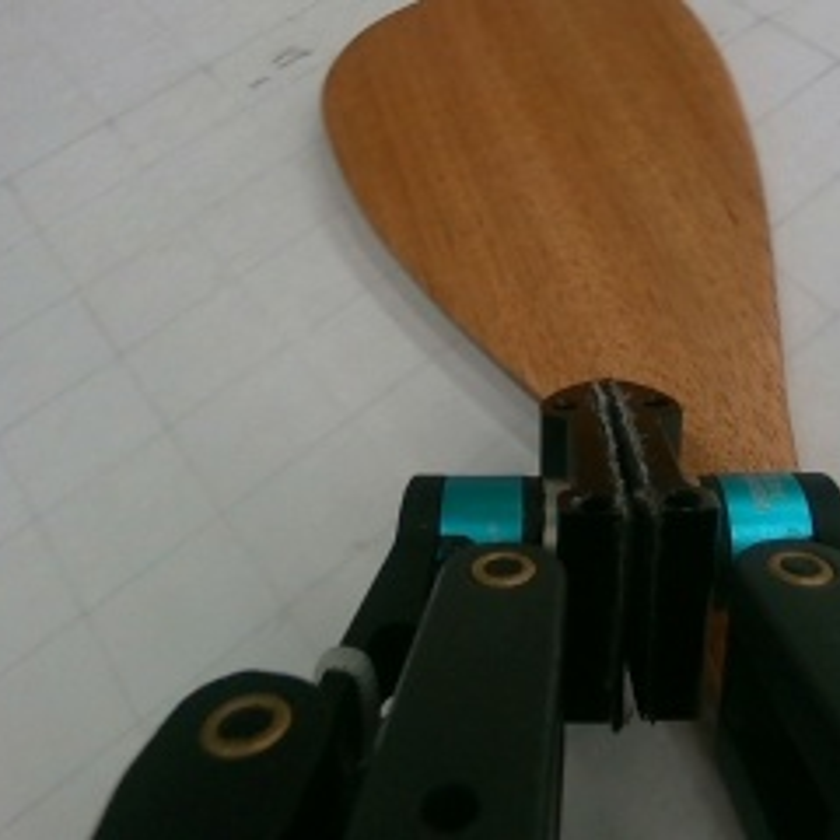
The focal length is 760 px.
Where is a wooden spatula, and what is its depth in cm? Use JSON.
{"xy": [544, 141], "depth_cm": 13.5}
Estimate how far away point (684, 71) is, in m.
0.143
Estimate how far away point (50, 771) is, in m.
0.103
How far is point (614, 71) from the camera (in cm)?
14.5
